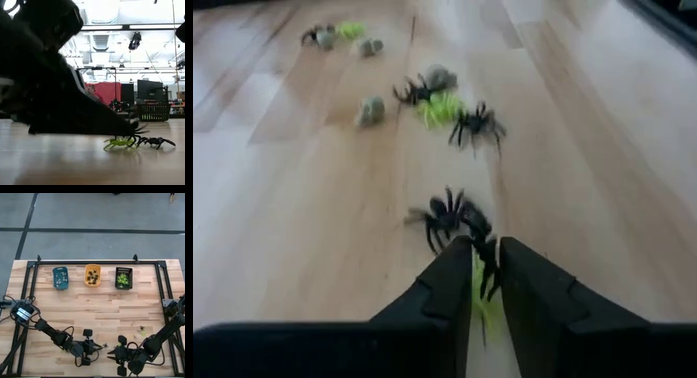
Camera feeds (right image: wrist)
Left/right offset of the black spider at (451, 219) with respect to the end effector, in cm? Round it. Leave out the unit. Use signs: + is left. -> +1
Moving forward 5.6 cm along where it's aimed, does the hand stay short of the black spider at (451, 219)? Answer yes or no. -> no
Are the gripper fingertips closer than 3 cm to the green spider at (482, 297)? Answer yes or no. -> yes
